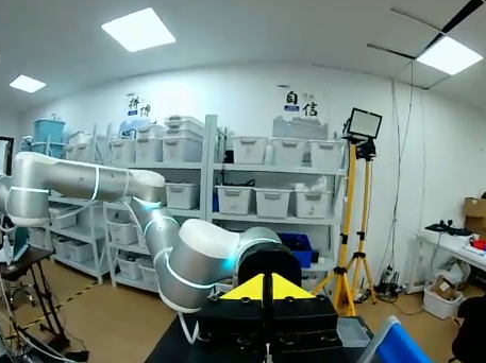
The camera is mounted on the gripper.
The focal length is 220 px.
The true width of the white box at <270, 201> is 25 centimeters.
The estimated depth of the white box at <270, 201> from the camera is 175 centimeters.
